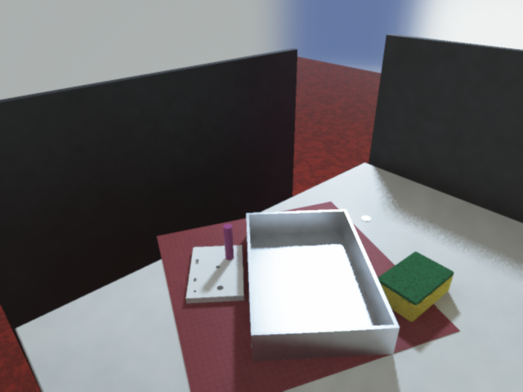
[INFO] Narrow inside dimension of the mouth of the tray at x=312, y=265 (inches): 7.4 inches
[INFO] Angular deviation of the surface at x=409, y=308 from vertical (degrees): 0 deg
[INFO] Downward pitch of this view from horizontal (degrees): 30 deg
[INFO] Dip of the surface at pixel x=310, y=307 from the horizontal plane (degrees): 0 deg
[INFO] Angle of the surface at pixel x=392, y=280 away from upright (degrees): 90 deg
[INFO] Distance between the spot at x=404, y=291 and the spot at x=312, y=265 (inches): 6.6 inches
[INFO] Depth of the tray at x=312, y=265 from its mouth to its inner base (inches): 1.9 inches
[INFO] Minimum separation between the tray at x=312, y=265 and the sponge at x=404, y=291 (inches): 0.2 inches
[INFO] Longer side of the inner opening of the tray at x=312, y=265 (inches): 11.3 inches
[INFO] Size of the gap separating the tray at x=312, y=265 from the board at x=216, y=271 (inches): 0.4 inches
